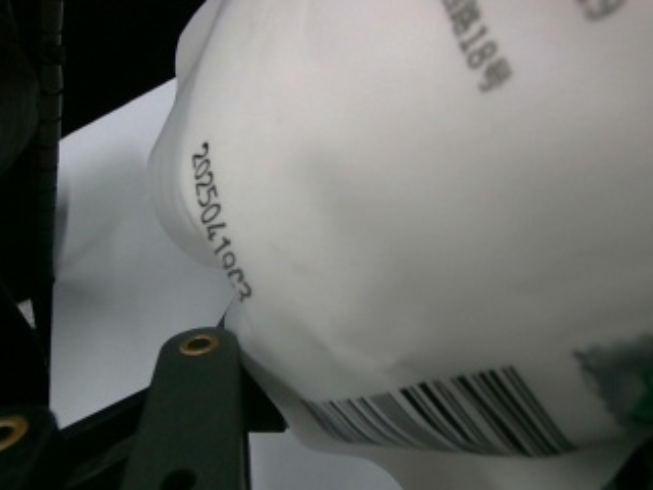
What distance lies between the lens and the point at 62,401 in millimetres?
181

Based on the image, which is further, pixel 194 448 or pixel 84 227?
pixel 84 227

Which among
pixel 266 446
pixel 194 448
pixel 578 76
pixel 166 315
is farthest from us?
pixel 166 315

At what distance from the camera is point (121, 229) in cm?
24.9

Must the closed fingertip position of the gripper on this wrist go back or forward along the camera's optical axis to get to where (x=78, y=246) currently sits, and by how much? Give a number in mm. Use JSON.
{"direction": "forward", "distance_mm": 143}

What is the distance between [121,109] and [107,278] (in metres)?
0.20

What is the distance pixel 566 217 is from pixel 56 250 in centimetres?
27.8

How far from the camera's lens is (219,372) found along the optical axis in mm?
76

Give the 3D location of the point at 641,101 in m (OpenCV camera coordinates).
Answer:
(0.028, -0.013, 0.037)

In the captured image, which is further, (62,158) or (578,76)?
(62,158)

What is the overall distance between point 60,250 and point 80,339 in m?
0.08

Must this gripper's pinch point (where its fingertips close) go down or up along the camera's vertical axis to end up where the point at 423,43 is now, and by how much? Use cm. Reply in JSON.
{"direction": "up", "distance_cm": 2.8}

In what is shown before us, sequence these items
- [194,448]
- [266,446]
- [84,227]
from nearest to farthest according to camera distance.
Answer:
[194,448] < [266,446] < [84,227]

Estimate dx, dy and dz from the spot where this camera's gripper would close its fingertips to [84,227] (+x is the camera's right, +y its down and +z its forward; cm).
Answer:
(-15.5, -1.6, 15.3)

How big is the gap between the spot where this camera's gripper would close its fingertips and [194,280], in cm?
11.6

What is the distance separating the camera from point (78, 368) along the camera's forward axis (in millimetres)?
189

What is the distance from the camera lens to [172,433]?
0.06m

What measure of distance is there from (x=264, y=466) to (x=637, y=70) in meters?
0.13

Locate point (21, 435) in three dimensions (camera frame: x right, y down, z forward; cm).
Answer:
(-4.3, 2.7, 6.6)

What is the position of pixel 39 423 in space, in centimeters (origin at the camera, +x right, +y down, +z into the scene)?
(-4.1, 2.6, 6.8)

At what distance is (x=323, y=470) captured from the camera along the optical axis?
0.12 meters

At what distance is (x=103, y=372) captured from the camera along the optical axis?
18.2 cm

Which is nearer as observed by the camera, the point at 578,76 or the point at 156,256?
the point at 578,76

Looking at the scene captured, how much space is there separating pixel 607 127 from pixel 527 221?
11 mm

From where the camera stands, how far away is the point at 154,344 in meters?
0.18

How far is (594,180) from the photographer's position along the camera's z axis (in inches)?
1.59

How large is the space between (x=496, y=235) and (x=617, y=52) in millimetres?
20
